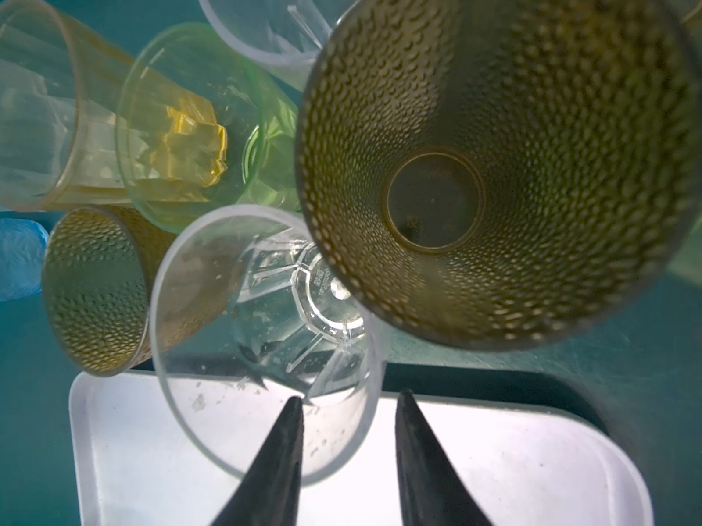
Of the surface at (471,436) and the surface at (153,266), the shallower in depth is the surface at (153,266).
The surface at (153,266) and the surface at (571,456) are 204 millimetres apart.
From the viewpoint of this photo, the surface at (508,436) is 154 millimetres away.
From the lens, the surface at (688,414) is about 133 millimetres away.
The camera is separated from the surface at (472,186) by 143 millimetres.
